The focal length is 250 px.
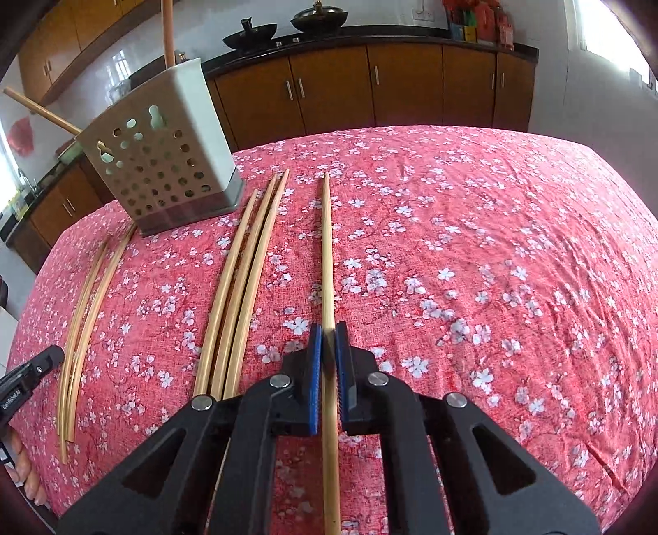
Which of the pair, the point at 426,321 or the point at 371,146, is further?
the point at 371,146

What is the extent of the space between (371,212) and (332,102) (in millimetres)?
1202

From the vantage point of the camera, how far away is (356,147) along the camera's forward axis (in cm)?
26.5

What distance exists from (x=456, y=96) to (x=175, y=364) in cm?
161.0

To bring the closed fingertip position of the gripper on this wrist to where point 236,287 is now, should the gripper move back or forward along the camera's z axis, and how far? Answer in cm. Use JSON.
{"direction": "forward", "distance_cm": 2.6}

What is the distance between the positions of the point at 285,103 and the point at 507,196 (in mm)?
1218

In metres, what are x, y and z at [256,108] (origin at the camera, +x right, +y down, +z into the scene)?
(-0.363, -0.798, 1.061)

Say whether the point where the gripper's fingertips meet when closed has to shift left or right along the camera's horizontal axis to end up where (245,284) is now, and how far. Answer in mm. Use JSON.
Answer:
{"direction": "left", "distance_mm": 56}

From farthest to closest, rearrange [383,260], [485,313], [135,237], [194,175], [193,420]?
[135,237]
[194,175]
[383,260]
[485,313]
[193,420]

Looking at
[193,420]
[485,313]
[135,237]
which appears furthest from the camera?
[135,237]

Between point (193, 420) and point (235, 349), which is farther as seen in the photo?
point (235, 349)

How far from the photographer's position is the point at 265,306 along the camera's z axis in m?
0.149

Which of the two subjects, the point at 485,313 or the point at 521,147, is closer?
the point at 485,313

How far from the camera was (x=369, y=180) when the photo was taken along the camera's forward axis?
218mm

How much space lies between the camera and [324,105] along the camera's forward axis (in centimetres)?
109.9

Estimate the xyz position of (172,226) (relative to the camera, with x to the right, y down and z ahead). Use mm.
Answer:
(-160, -42, 224)

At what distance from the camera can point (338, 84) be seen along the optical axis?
101.7 cm

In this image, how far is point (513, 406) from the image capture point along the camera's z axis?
87 millimetres

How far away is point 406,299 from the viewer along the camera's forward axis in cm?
13.8

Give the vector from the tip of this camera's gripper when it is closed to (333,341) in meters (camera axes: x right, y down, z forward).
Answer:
(0.001, 0.001, -0.005)

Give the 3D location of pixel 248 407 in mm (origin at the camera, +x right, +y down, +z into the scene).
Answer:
(-24, 41, 64)

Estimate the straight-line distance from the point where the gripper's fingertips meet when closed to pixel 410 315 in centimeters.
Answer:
4.5

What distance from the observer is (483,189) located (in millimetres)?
193

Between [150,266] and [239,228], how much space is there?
99mm

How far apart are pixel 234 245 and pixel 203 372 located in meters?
0.095

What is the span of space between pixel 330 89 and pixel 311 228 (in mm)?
1203

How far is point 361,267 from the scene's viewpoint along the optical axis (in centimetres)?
15.7
